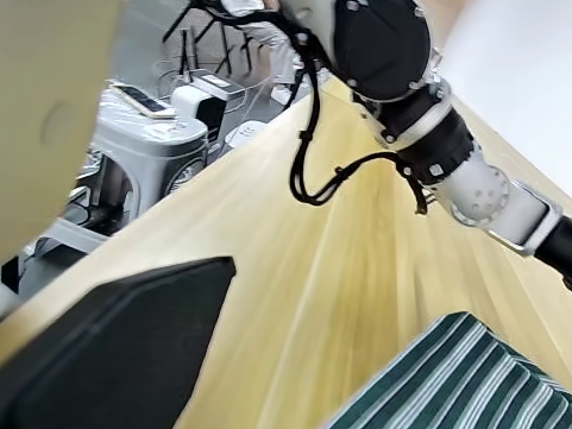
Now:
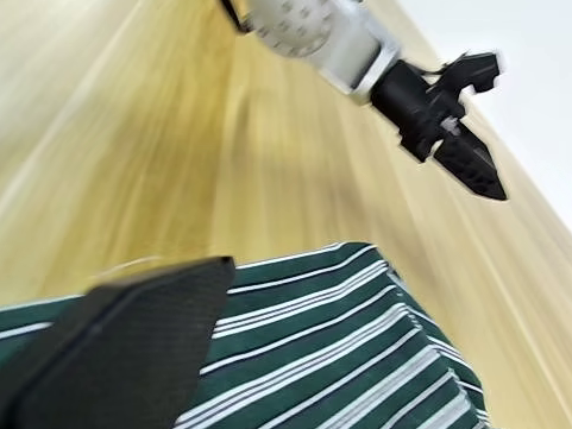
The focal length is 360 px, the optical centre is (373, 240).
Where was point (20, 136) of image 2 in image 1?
[279, 329]
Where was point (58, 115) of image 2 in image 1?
[298, 308]
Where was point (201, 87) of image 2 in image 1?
[379, 261]
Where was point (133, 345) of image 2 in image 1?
on the gripper
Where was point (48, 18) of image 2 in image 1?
[284, 230]
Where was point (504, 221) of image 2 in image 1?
out of view
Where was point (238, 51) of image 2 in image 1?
[397, 224]
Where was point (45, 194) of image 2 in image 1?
[297, 378]
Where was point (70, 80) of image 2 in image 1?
[301, 276]
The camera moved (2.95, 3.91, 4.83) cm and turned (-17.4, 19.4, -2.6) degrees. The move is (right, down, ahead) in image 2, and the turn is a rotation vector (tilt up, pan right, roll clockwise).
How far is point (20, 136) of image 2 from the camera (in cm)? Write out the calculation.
Same point in image 1: (279, 329)
Lens distortion: small
Without the rotation = (279, 329) rotated by (17.4, -19.4, 2.6) degrees = (132, 214)
Shift in x = 132 - 20 = 112 px
Pixels from centre = 132 - 373 = -241 px
Depth = (focal length × move right - pixels from centre × move ahead) / shift = (360 × 2.95 - (-241) × 4.83) / 112 = (1062 - (-1164.03)) / 112 = 2226.03 / 112 = 19.9 cm
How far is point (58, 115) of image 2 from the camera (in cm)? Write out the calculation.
Same point in image 1: (298, 308)
Lens distortion: small
Without the rotation = (298, 308) rotated by (17.4, -19.4, 2.6) degrees = (155, 191)
Shift in x = 155 - 58 = 97 px
Pixels from centre = 155 - 373 = -218 px
Depth = (focal length × move right - pixels from centre × move ahead) / shift = (360 × 2.95 - (-218) × 4.83) / 97 = (1062 - (-1052.94)) / 97 = 2114.94 / 97 = 21.8 cm
